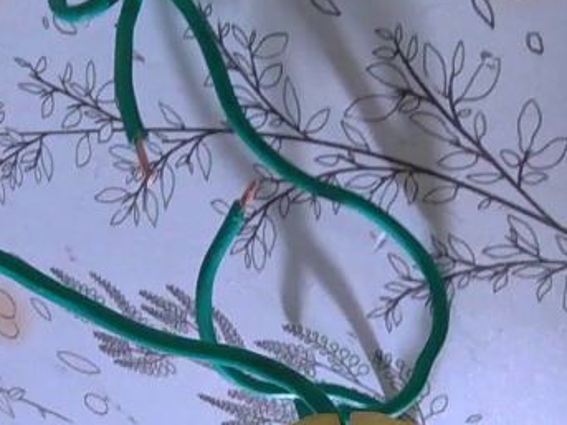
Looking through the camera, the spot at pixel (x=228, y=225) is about 5in away.
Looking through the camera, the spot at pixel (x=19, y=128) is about 5in away.
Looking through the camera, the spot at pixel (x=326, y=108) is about 4in away.
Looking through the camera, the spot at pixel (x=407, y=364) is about 5in away.
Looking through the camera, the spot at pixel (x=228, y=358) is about 4in away.
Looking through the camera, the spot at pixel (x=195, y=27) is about 4in away.
